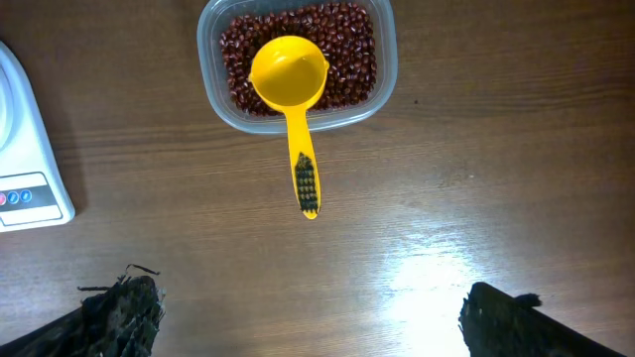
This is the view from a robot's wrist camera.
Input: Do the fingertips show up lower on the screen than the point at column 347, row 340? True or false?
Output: False.
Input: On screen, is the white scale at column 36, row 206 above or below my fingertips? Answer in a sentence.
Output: The white scale at column 36, row 206 appears above the fingertips in the image.
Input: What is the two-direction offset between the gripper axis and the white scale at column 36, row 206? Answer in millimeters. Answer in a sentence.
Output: Go 303 mm left and 100 mm down.
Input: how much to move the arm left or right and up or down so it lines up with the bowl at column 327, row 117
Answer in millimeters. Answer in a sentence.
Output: Jog 10 mm right and 3 mm up.
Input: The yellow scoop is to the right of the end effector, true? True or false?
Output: false
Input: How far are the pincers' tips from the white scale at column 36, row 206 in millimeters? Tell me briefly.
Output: Looks like 392 mm.
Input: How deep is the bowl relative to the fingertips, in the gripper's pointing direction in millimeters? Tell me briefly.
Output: 203 mm.
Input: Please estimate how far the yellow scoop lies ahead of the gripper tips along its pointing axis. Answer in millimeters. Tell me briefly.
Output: Close to 224 mm.
